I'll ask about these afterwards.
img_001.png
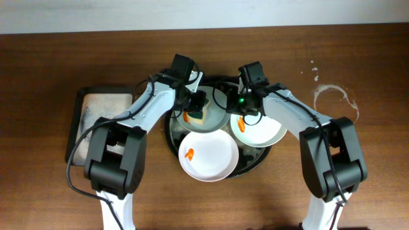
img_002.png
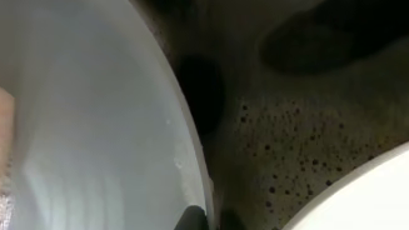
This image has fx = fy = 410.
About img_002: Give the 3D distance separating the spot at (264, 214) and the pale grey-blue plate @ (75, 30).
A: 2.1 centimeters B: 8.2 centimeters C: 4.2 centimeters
B
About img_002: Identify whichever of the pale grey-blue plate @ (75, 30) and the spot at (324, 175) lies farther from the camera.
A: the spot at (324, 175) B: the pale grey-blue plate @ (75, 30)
B
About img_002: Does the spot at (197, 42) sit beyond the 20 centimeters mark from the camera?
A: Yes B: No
B
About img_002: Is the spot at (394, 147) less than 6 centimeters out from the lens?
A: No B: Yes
A
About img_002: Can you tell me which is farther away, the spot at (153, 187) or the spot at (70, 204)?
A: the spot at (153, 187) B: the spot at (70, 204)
B
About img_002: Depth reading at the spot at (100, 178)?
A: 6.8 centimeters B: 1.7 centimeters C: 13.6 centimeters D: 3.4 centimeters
C
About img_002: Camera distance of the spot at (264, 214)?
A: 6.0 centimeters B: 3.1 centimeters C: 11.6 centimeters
C
